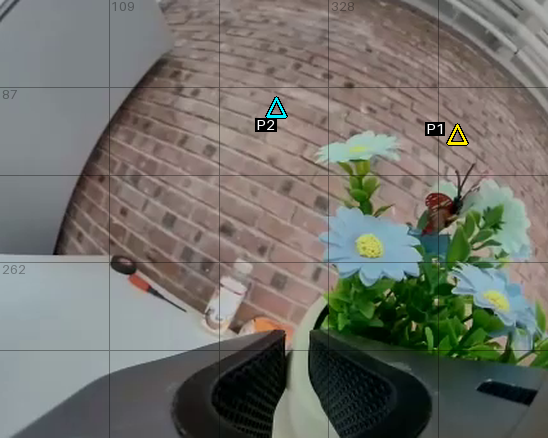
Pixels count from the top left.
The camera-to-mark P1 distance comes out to 50 centimeters.
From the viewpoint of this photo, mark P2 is 56 centimeters away.
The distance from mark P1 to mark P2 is 63 centimeters.
